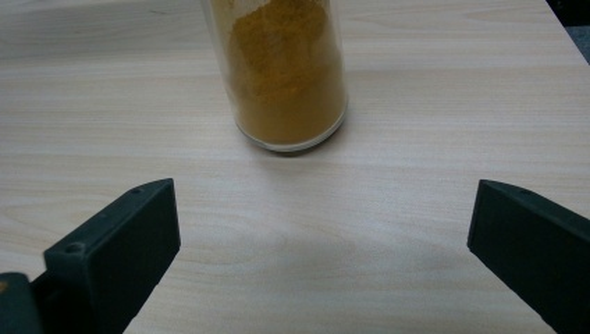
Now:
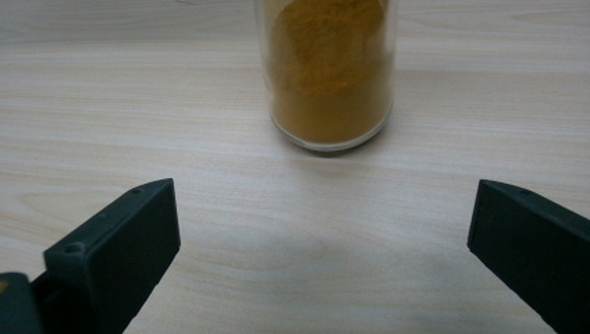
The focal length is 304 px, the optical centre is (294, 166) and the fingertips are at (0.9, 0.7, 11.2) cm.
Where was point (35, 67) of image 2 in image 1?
[13, 83]
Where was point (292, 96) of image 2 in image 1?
[249, 103]
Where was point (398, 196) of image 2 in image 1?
[355, 190]
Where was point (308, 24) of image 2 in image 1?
[262, 36]
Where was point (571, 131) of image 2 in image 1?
[510, 122]
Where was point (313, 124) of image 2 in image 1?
[272, 127]
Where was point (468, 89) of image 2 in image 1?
[420, 86]
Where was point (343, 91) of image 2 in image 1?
[293, 96]
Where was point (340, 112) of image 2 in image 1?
[295, 115]
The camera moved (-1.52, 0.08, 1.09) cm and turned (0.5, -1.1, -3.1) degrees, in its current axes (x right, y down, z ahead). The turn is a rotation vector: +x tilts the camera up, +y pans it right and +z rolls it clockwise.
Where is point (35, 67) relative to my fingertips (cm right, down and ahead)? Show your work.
In image 1: (13, 83)
Lens distortion: small
Without the rotation = (13, 83) rotated by (-0.5, 1.1, 3.1) degrees = (29, 73)
Parallax in x = 29 - 35 = -6 px, too small to triangulate
Estimated depth ~ 24.4 cm
Right of the camera ~ -21.0 cm
Down from the camera ~ -8.1 cm
Offset = (right, down, depth) - fingertips = (-21.0, -8.1, 24.4) - (0.9, 0.7, 11.2) = (-21.9, -8.8, 13.2) cm
Between the fingers? no
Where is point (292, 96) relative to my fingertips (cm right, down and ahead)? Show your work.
In image 1: (249, 103)
Lens distortion: small
Without the rotation = (249, 103) rotated by (-0.5, 1.1, 3.1) degrees = (258, 104)
Parallax in x = 258 - 292 = -34 px
Pixels from centre = 258 - 294 = -36 px
Depth = (focal length * move right - pixels from centre * move ahead) / parallax = (304 * (-1.52) - (-36) * 1.09) / (-34) = (-462.08 - (-39.24)) / (-34) = -422.84 / (-34) = 12.4 cm
Right of the camera = (x - centre x) * depth / focal length = (292 - 294) * 12.4 / 304 = -0.1 cm
Down from the camera = (y - centre y) * depth / focal length = (96 - 166) * 12.4 / 304 = -2.9 cm
Offset = (right, down, depth) - fingertips = (-0.1, -2.9, 12.4) - (0.9, 0.7, 11.2) = (-1.0, -3.6, 1.2) cm
Between the fingers? no
